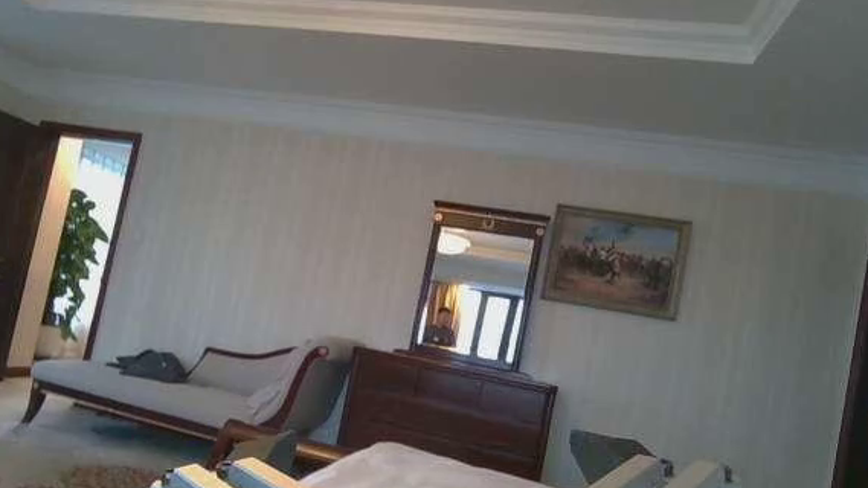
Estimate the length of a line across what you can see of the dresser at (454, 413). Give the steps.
Actual size ≈ 109.4 cm
Endpoints: (348, 395), (549, 429)
Size in pixels = √((549 − 348)² + (429 − 395)²) = 204 px
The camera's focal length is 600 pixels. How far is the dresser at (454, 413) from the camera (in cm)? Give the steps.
Distance from the camera = focal length × actual size / size in pixels = 600 × 109.4 / 204 = 321.8 cm
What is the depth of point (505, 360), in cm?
359.5
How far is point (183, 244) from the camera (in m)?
4.150
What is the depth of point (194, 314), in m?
4.081
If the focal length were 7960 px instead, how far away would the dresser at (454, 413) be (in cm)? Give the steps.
Distance from the camera = focal length × actual size / size in pixels = 7960 × 109.4 / 204 = 4268.7 cm
